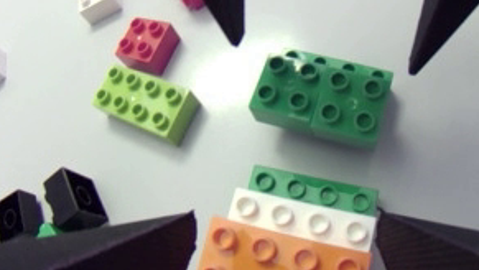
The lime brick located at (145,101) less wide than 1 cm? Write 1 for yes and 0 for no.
0
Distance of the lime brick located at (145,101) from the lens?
Looks like 21 cm.
